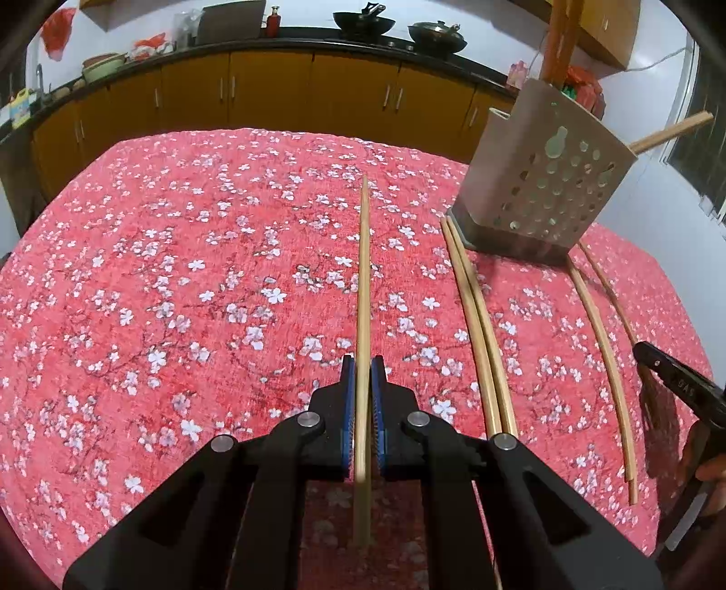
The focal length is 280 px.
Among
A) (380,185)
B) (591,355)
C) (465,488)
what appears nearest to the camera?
(465,488)

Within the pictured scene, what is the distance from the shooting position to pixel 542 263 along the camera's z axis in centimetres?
22.4

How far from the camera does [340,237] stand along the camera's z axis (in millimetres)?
187

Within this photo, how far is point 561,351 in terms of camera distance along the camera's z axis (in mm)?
161

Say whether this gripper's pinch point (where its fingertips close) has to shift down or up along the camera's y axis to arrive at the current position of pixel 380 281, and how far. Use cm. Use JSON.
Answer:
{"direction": "up", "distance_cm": 4.3}

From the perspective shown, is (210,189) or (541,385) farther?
(210,189)

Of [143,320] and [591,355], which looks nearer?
[143,320]

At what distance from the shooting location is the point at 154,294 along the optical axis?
13.0 cm

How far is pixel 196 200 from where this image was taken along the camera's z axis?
18.8cm

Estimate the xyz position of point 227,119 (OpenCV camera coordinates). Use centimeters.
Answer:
(-63.6, -82.5, 101.7)

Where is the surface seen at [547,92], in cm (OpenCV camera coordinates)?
(10.9, -11.9, 10.4)

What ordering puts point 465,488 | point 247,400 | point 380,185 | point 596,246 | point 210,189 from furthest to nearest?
point 596,246 → point 380,185 → point 210,189 → point 247,400 → point 465,488

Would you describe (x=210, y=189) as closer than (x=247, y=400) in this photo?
No

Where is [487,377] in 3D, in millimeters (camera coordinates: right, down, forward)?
(67, 44, 136)

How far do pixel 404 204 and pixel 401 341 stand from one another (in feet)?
0.447

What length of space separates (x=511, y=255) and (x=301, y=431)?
0.219m

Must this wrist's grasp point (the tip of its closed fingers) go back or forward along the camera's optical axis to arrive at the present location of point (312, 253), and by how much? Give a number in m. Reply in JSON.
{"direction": "forward", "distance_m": 0.042}

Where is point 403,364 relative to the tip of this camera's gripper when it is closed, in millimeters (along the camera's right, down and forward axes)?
(21, 0, 6)

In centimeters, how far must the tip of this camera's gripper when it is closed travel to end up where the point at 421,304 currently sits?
5.7

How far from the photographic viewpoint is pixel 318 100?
3.339 feet

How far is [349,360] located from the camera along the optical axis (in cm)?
11.3

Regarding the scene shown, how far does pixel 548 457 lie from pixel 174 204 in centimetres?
31.3

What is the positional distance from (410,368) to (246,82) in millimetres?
1346

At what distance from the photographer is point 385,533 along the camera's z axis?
0.083 m

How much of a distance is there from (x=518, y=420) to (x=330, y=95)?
4.315 feet

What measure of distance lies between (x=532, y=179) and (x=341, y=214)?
145 millimetres

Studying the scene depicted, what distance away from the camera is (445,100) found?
1034mm
